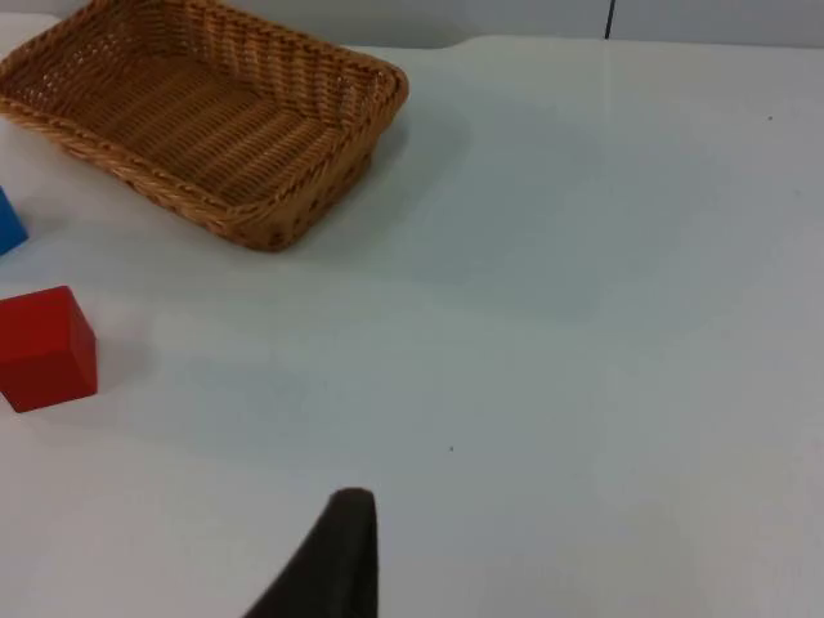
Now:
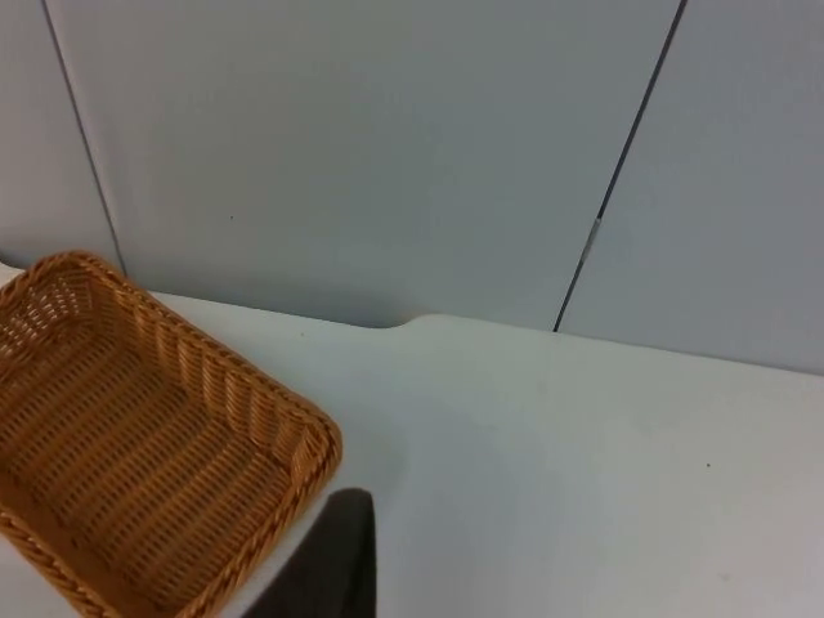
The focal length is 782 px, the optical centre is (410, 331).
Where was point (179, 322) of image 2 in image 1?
[246, 15]
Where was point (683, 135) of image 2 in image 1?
out of view
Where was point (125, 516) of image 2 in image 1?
[218, 169]
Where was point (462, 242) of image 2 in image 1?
out of view
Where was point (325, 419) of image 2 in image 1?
[390, 66]
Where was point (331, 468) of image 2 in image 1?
[400, 98]
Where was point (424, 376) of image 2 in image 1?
[480, 77]
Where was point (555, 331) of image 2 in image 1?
[606, 38]
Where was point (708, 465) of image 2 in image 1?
[767, 118]
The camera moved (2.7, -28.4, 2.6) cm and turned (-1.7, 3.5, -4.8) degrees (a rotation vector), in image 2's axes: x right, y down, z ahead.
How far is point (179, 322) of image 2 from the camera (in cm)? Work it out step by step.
In image 1: (246, 15)
Lens distortion: small
Corrected for the turn = (246, 15) rotated by (1.7, -3.5, 4.8) degrees = (222, -32)
Shift in y = -32 - 322 = -354 px
Pixels from centre = -32 - 331 = -363 px
Depth = (focal length × move down - pixels from centre × move ahead) / shift = (782 × (-28.4) - (-363) × 2.6) / (-354) = (-22208.8 - (-943.8)) / (-354) = -21265 / (-354) = 60.1 cm
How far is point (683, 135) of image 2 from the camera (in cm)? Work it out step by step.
In image 1: out of view, so can't triangulate
Depth by eye ≈ 53.2 cm
